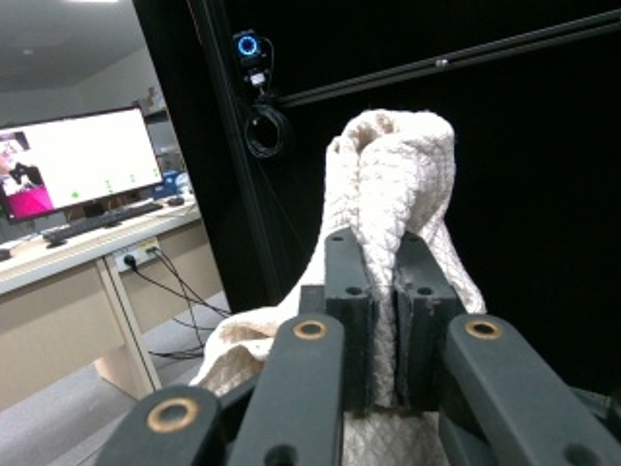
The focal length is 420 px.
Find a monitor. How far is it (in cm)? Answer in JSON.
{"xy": [70, 160], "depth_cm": 168.8}
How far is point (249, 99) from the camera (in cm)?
138.2
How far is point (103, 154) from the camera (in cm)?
175.9
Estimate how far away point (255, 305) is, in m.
1.614
